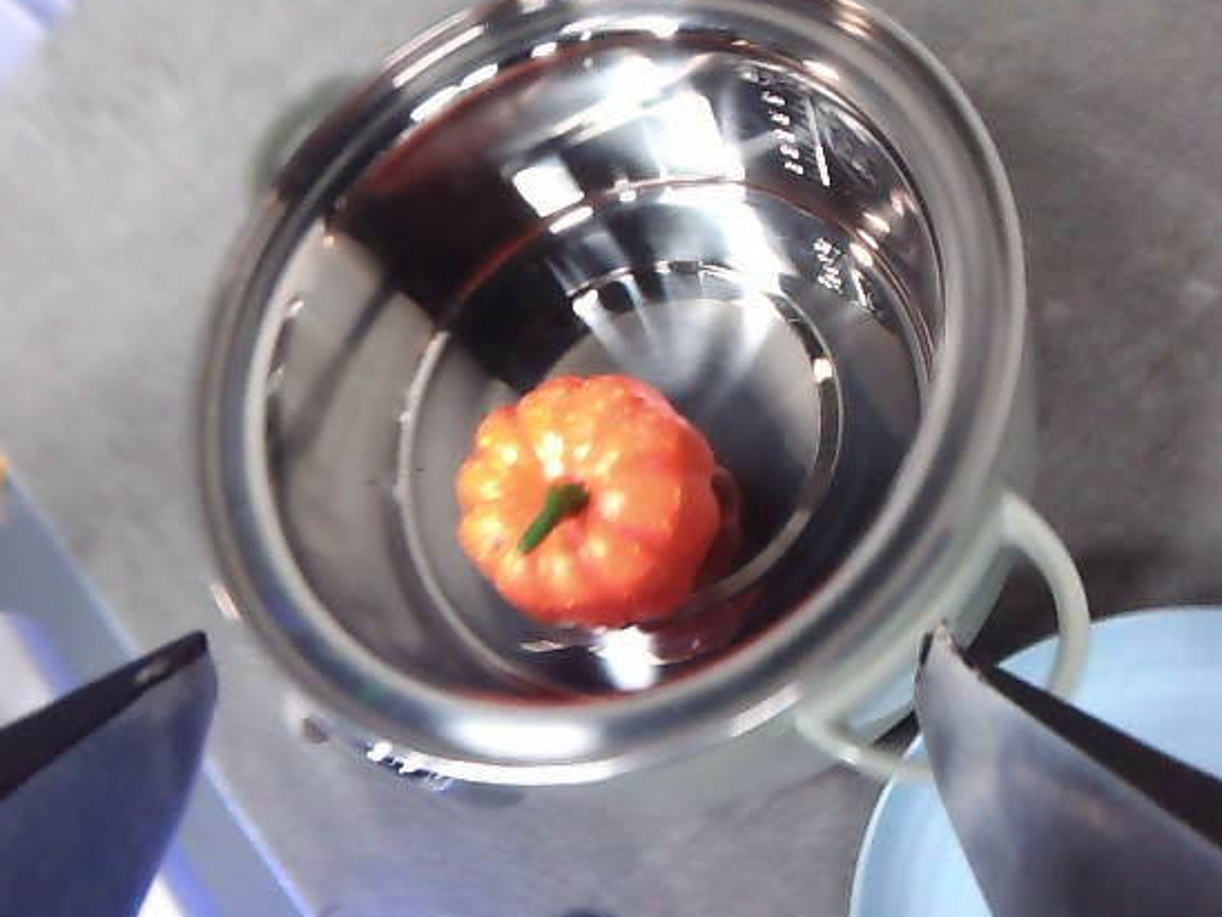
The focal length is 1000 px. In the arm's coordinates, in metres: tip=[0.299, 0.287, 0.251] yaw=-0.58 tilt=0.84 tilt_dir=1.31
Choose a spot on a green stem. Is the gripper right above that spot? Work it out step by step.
Green stem: pixel (547, 518)
Spot straight below the gripper: (729, 767)
Gap right in the image ≈ -0.047 m
Gap up in the image ≈ 0.067 m
Image right, in the arm's axes = (cos(yaw), sin(yaw)) = (cos(-0.58), sin(-0.58)) = (0.836, -0.548)
Image up, in the arm's axes = (-sin(yaw), cos(yaw)) = (0.548, 0.836)
Move = gap right × image right + gap up × image up = -0.047 × (0.836, -0.548) + 0.067 × (0.548, 0.836) = (-0.003, 0.082) m
Goal = tip + move = (0.299, 0.287) + (-0.003, 0.082) = (0.296, 0.369) m
Length of the move = √((-0.003)² + 0.082²) = 0.082 m
Lined up (within 0.02 m)? 0.082 ≥ 0.02, so no
